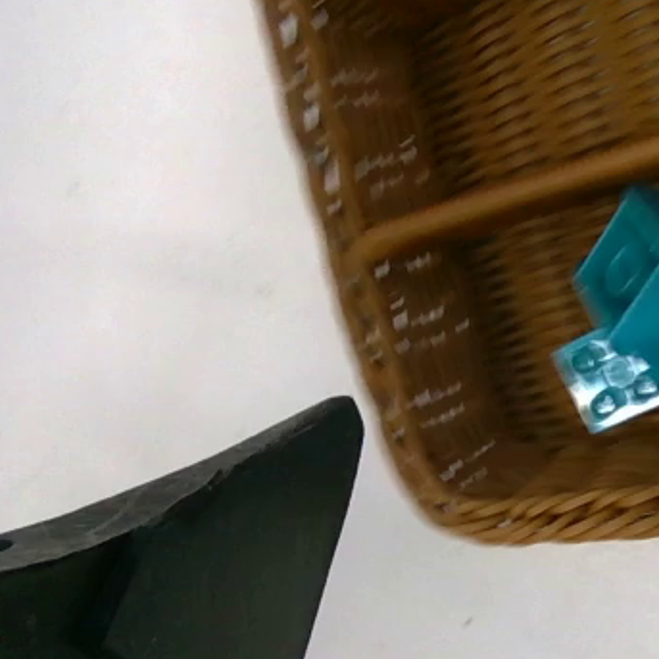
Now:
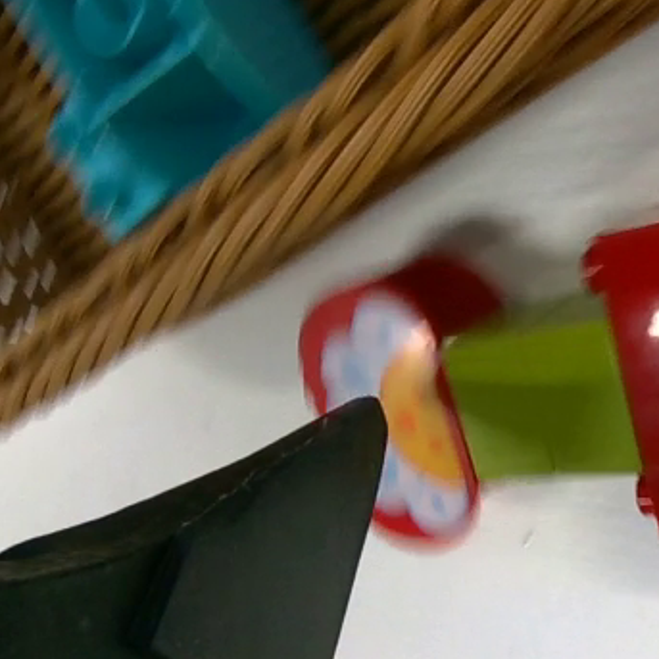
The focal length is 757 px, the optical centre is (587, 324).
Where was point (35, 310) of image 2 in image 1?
[487, 433]
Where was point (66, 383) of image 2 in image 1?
[586, 536]
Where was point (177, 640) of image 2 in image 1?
on the gripper
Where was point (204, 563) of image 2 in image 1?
on the gripper
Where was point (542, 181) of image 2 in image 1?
out of view
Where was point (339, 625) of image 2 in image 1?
on the gripper
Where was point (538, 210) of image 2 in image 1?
out of view
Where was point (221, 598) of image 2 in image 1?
on the gripper
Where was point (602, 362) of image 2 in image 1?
out of view
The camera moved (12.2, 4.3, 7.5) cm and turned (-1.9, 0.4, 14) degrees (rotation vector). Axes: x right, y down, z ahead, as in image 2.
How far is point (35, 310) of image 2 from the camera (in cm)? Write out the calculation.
Same point in image 1: (487, 433)
Lens distortion: too large to triangulate
Estimated depth ≈ 20.5 cm
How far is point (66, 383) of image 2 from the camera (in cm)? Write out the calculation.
Same point in image 1: (586, 536)
Lens distortion: too large to triangulate
Estimated depth ≈ 15.7 cm
